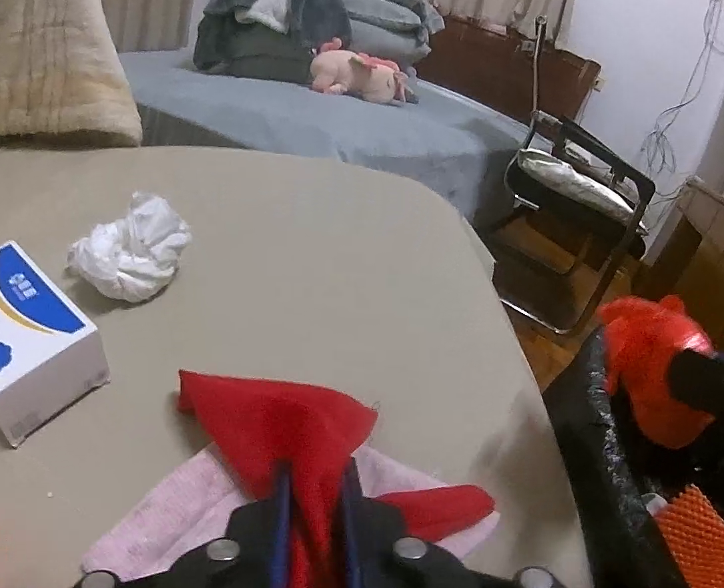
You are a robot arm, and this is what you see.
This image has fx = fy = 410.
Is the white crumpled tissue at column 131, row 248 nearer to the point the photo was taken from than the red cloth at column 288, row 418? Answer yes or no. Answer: no
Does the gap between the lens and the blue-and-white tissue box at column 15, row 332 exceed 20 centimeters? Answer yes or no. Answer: no
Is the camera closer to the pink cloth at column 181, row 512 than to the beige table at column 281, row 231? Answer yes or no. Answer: yes
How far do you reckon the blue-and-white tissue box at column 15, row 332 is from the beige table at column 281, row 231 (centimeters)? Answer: 18.9
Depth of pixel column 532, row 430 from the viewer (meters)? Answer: 0.200
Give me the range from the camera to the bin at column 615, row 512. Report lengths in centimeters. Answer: 15.2
